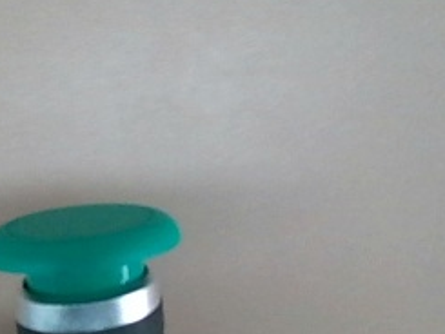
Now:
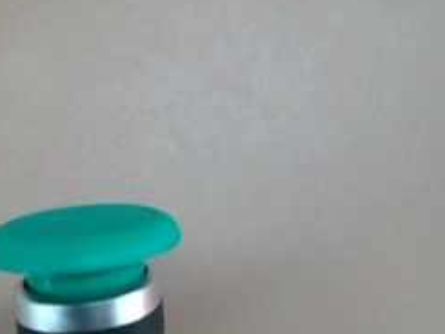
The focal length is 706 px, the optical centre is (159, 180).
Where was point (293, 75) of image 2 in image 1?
[133, 193]
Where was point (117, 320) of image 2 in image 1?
moved
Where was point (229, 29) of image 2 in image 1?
[70, 120]
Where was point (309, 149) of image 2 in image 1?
hidden
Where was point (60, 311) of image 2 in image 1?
moved
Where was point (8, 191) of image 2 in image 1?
out of view
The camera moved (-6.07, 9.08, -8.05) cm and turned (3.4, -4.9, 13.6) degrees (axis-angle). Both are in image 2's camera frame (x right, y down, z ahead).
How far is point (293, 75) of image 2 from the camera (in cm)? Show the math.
Match in image 1: (133, 193)
Lens distortion: small
Corrected for the turn = (133, 193) rotated by (-3.4, 4.9, -13.6) degrees = (202, 233)
Parallax in y = 233 - 75 = 158 px
Pixels from centre = 233 - 180 = 53 px
Depth = (focal length × move down - pixels from centre × move ahead) / parallax = (706 × 9.08 - 53 × (-8.05)) / 158 = (6410.48 - (-426.65)) / 158 = 6837.13 / 158 = 43.3 cm
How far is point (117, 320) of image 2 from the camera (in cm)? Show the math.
Match in image 1: it moved, so can't triangulate
Depth by eye ≈ 13.2 cm
